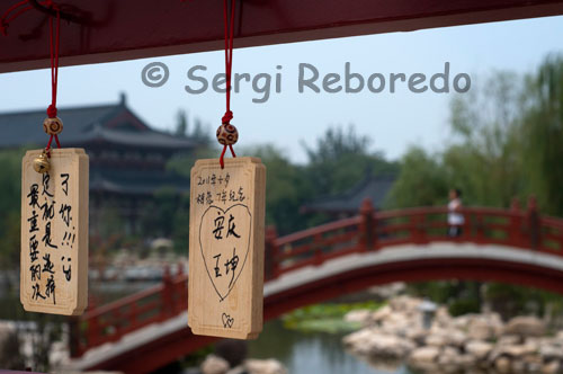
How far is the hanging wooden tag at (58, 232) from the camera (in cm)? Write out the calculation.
Endpoints: (54, 148), (53, 314)
Actual size ~ 28.6 cm
Size in pixels = sqrt((54 - 53)**2 + (314 - 148)**2) = 166 px
Focal length ~ 630 px
Depth = focal length * actual size / size in pixels = 630 * 28.6 / 166 = 108.5 cm
